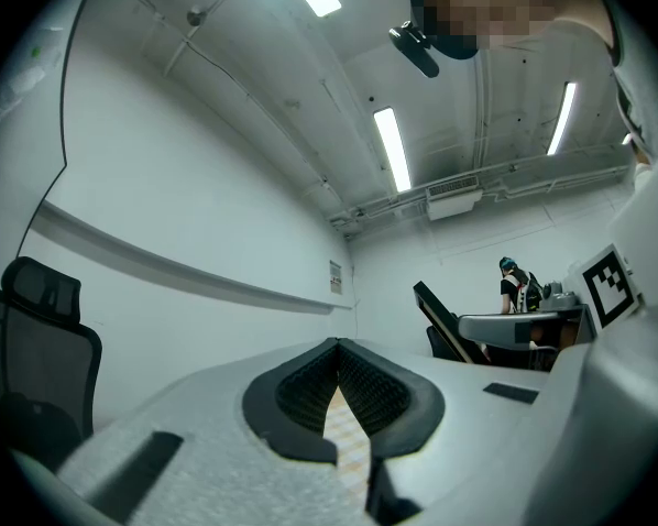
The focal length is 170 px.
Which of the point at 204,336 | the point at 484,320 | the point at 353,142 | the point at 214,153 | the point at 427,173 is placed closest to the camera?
the point at 484,320

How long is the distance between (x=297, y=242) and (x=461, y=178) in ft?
8.853

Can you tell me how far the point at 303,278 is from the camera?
6.704 feet

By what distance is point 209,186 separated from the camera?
116.5 centimetres

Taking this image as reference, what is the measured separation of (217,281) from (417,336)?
2.917 metres

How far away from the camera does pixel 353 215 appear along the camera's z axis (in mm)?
2868

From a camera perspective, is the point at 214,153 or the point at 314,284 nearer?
the point at 214,153

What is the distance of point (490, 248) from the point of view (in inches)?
87.70

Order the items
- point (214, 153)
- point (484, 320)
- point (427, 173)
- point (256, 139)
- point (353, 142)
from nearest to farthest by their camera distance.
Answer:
1. point (484, 320)
2. point (214, 153)
3. point (256, 139)
4. point (353, 142)
5. point (427, 173)

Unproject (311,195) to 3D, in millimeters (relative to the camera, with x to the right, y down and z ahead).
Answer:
(-278, -1085, 2531)

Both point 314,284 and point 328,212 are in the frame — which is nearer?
point 314,284

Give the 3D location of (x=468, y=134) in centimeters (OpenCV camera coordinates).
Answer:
(207.9, -192.3, 162.1)

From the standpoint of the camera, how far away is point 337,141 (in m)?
1.881

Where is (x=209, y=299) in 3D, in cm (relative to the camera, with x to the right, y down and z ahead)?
(-95.4, 30.0, 116.1)

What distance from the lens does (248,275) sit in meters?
1.382

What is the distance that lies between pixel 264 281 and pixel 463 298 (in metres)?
2.995

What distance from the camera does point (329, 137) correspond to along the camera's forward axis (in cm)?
182.2

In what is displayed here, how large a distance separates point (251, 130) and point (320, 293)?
224.2 cm

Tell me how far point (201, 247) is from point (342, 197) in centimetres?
237.6

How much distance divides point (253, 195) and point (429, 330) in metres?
2.712

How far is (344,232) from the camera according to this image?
3485 mm

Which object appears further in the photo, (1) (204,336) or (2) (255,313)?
(2) (255,313)

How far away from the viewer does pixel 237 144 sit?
57.62 inches
